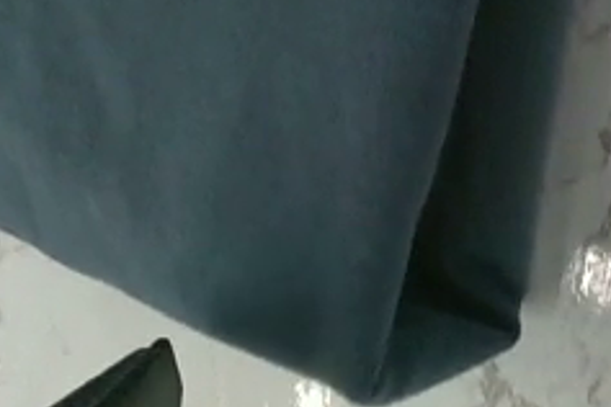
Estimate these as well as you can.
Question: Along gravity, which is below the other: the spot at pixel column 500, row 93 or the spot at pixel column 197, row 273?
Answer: the spot at pixel column 500, row 93

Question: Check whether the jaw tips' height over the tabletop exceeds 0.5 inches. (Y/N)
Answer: Y

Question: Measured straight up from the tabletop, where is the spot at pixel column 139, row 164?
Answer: 1.0 inches

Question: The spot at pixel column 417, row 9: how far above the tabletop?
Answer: 0.9 inches

